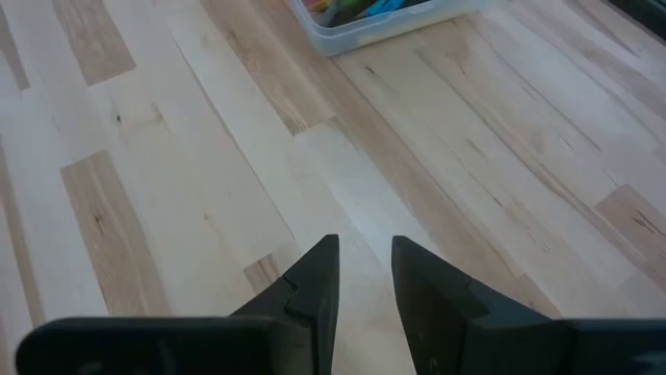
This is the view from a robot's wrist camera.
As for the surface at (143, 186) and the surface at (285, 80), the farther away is the surface at (285, 80).
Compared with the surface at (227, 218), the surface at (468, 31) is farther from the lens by 9.7 centimeters.
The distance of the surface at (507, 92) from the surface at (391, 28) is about 12.7 centimeters.
